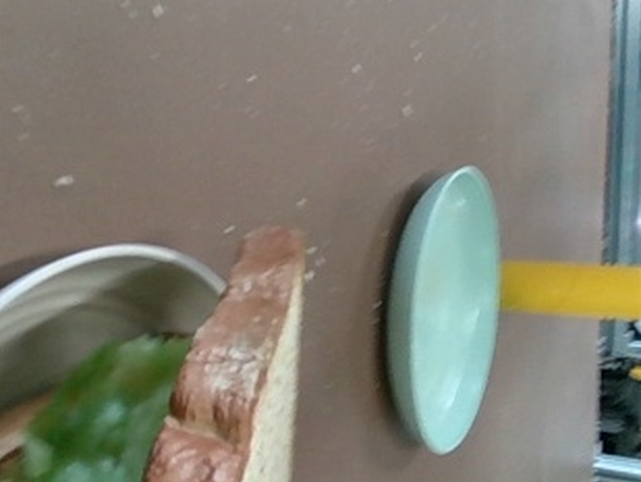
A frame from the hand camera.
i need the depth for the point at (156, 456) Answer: 14.3 cm
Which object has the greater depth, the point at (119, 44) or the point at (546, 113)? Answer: the point at (546, 113)
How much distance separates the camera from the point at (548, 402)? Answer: 111.3 cm
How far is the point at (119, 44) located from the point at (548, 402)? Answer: 96.3 cm
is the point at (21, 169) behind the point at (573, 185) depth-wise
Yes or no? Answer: no
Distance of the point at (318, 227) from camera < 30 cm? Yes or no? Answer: no
